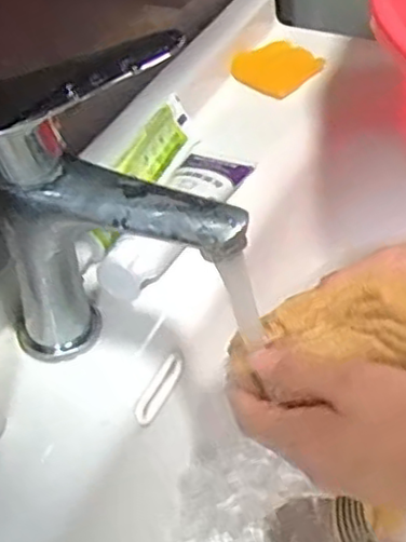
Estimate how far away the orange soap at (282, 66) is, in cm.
67.1
